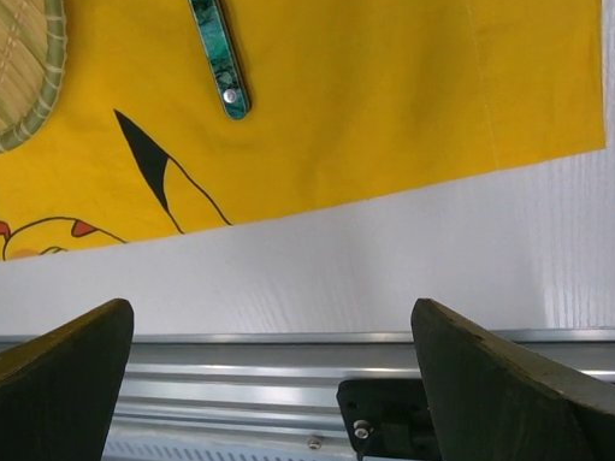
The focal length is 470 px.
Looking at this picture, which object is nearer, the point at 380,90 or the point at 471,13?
the point at 471,13

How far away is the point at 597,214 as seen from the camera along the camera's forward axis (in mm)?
216

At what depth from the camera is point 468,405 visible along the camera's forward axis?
0.11 meters

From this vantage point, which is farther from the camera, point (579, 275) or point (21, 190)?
point (21, 190)

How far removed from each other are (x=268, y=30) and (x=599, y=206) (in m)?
0.16

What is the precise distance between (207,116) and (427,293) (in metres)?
0.15

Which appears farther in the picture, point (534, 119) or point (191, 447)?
point (191, 447)

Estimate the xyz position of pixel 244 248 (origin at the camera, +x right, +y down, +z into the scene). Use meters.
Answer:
(-0.036, 0.011, 0.273)

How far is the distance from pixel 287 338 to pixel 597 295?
0.578 ft

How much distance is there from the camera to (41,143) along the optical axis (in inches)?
10.27

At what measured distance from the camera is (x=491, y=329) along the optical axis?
265 mm

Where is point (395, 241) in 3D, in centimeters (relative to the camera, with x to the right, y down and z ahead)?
(4.5, 0.6, 24.7)

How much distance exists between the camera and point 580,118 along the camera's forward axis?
0.19 meters

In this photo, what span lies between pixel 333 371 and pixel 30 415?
9.40 inches

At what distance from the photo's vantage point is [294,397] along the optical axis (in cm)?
33.0

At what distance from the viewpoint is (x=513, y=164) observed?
0.692 ft

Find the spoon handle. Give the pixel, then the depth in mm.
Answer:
[213, 39], 204 mm

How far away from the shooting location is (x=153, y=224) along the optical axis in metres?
0.28
